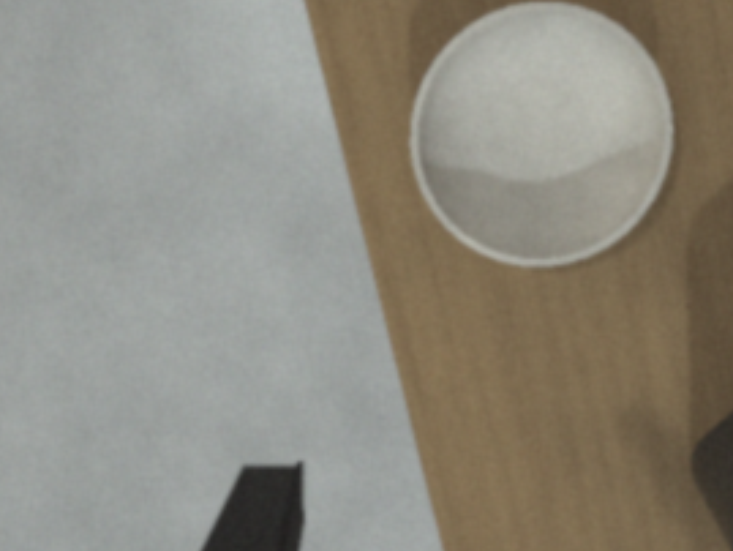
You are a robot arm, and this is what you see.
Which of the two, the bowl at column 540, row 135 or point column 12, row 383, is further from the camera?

point column 12, row 383

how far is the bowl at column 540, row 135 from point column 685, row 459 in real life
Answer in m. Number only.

0.162

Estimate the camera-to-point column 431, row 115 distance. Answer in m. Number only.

0.394

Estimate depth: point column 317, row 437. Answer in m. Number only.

0.441

